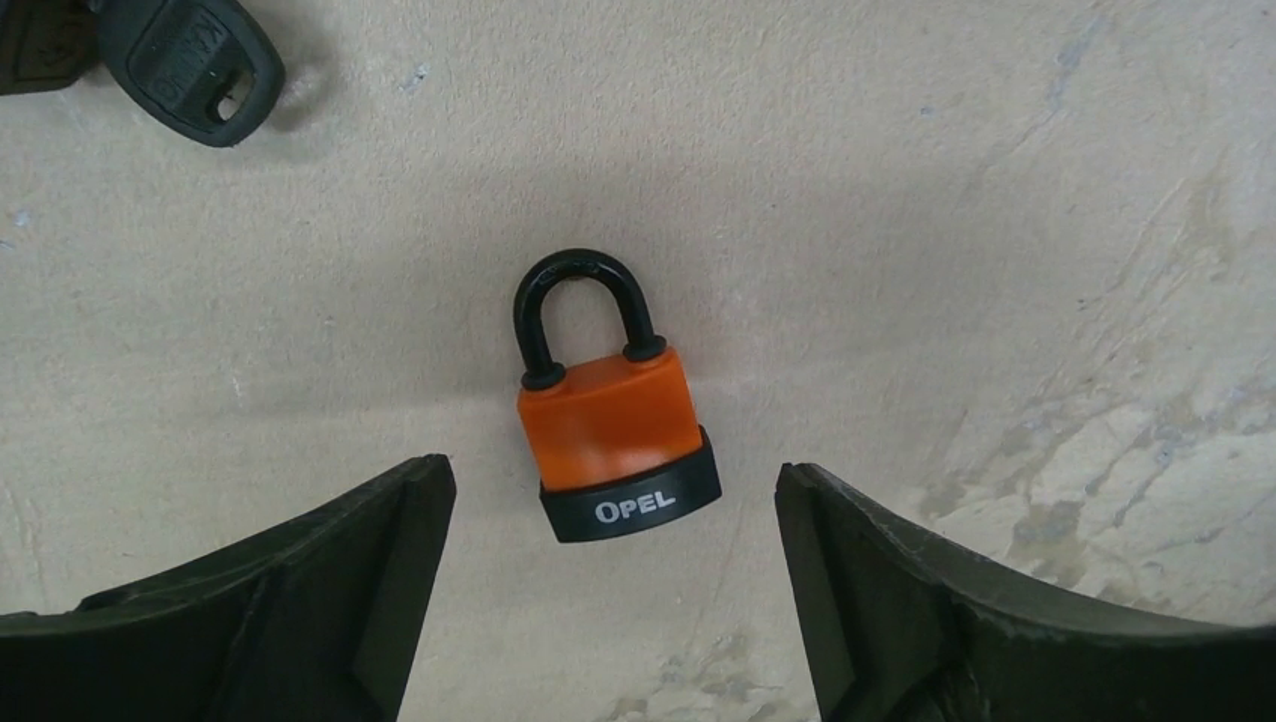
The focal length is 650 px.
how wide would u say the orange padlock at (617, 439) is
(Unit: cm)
4.1 centimeters

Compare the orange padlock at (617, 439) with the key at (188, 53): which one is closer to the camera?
The key

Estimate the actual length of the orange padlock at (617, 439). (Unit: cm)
7.2 centimeters

